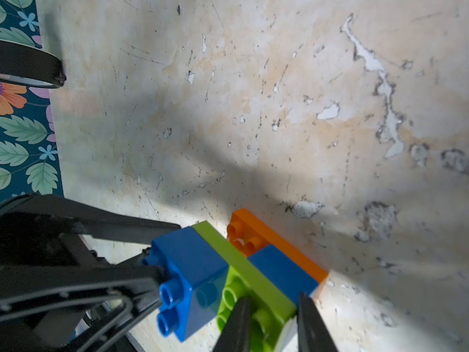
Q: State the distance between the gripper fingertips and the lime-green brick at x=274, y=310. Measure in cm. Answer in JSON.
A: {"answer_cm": 1.3}
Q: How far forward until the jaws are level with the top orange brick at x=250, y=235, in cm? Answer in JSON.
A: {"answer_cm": 3.7}
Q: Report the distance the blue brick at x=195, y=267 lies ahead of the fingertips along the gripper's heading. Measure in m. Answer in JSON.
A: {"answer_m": 0.007}
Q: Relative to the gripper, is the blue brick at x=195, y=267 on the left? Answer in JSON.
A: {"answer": true}
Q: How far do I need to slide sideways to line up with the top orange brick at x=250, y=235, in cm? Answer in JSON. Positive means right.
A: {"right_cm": -1.0}
